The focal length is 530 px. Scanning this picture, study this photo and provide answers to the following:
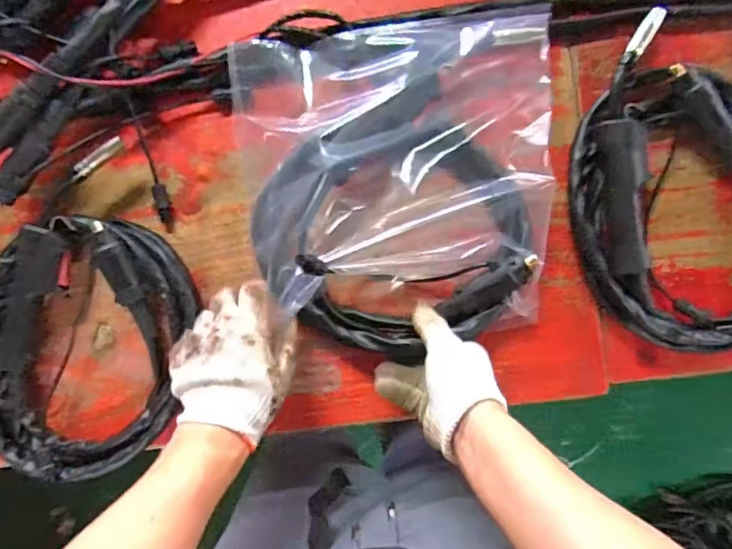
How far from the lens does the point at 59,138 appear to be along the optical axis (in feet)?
1.866

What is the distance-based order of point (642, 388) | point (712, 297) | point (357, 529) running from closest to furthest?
point (357, 529)
point (712, 297)
point (642, 388)

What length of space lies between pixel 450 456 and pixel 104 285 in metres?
0.396

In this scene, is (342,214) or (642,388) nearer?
(342,214)

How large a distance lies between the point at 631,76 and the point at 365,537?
1.771ft

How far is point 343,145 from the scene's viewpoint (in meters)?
0.531

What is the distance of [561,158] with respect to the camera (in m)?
0.565

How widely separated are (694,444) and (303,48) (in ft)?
4.442

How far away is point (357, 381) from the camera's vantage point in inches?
24.47

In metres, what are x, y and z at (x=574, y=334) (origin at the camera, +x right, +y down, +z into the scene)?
(0.231, 0.067, 0.589)

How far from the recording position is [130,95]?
0.570m

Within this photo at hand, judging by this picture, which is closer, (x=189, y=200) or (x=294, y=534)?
(x=294, y=534)

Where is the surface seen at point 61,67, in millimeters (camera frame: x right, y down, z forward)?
(-303, -207, 542)

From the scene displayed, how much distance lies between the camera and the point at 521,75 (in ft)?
1.804

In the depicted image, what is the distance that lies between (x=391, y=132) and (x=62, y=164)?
13.88 inches

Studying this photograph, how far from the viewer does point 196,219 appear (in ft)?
1.951

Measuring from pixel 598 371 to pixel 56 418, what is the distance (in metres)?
0.588

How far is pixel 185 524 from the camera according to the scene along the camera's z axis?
388 mm

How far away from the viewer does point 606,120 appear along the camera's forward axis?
54.9 cm

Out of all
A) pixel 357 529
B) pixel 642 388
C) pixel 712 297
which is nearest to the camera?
pixel 357 529

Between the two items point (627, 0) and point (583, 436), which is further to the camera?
point (583, 436)

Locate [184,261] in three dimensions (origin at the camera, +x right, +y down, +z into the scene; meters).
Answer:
(-0.200, -0.014, 0.594)

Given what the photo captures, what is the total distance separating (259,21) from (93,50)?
6.86 inches
